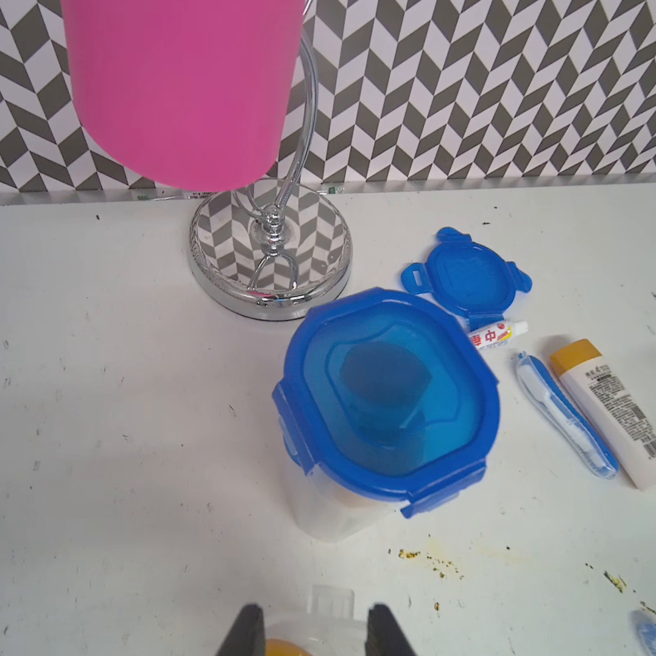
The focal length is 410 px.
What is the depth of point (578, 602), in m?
0.272
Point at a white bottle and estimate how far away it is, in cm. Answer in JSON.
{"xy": [596, 389], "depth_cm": 32.6}
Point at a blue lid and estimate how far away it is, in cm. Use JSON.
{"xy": [384, 394], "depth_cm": 16.4}
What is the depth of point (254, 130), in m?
0.161
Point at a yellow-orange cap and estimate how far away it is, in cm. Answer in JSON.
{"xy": [579, 351], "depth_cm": 34.1}
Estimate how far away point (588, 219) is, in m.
0.448
